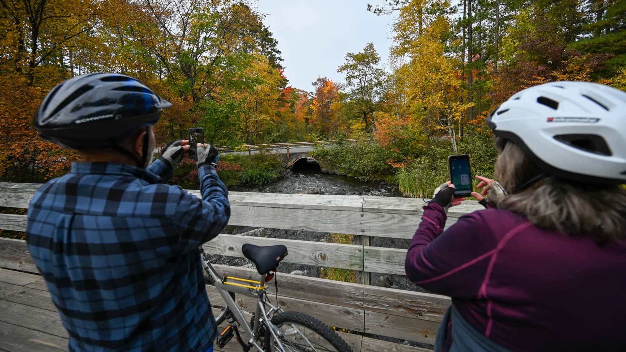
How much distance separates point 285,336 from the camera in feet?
5.21

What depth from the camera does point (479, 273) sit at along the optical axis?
695 mm

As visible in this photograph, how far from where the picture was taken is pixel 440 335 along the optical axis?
1.02m

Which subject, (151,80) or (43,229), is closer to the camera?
(43,229)

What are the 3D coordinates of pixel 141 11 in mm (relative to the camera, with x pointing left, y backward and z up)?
(6456, -9039, 6187)

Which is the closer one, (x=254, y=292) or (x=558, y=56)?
(x=254, y=292)

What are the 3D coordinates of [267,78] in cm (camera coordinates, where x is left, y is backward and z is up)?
(385, -2033, 823)

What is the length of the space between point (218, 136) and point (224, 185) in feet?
35.2

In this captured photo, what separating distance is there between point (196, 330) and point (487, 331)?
1141 mm

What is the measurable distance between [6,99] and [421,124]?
1637 centimetres

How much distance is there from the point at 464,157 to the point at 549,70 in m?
11.6

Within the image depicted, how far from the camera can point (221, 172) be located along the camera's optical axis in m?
12.7

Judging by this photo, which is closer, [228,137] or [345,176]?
[228,137]

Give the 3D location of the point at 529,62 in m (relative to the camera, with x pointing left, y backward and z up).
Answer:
(-8.21, -9.12, 4.31)

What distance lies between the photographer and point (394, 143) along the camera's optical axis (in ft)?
48.1

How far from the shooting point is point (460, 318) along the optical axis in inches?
33.7

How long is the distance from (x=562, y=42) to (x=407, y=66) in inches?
258

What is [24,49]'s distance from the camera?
619 cm

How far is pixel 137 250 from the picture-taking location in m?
0.82

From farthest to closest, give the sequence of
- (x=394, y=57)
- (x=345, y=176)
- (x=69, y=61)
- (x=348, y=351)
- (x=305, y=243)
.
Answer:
(x=394, y=57)
(x=345, y=176)
(x=69, y=61)
(x=305, y=243)
(x=348, y=351)

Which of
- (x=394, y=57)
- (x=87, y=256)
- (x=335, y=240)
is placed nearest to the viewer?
(x=87, y=256)

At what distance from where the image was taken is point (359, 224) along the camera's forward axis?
179 centimetres

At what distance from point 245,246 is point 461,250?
3.74 feet
